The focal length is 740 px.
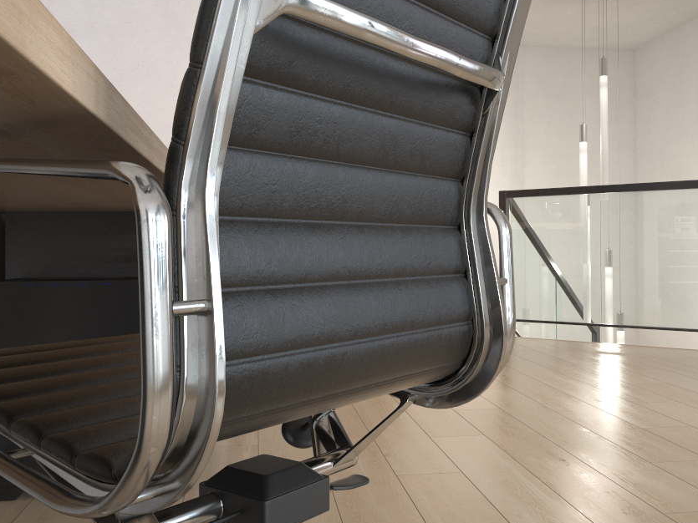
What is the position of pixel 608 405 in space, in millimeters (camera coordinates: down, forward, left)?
(548, 2815, -986)

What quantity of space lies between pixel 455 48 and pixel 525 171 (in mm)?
7022

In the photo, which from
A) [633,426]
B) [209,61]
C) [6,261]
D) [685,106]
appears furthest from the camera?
[685,106]

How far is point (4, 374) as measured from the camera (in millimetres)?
804

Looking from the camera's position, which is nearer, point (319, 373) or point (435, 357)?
point (319, 373)

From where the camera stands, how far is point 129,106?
75cm

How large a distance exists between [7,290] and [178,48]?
123cm

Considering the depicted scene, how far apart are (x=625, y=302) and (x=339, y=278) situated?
4.26m

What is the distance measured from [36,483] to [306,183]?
340mm

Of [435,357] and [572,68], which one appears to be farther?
[572,68]

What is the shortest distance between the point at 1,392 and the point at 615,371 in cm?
331

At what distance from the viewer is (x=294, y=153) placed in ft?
2.20

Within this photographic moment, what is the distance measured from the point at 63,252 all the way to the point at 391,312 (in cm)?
150

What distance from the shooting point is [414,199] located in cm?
83

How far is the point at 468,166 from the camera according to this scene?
913 mm

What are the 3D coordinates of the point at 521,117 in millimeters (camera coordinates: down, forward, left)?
(-1479, 7530, -1767)

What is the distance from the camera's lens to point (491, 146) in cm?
91

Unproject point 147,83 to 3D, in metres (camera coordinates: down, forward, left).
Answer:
(-0.64, 2.66, 0.72)

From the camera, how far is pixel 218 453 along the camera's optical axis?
2.21m

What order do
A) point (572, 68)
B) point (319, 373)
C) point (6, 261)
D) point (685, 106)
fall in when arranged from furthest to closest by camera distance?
1. point (572, 68)
2. point (685, 106)
3. point (6, 261)
4. point (319, 373)

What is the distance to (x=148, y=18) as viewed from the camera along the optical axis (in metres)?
2.66

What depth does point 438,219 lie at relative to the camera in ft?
2.90

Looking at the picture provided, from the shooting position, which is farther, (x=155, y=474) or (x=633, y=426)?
(x=633, y=426)
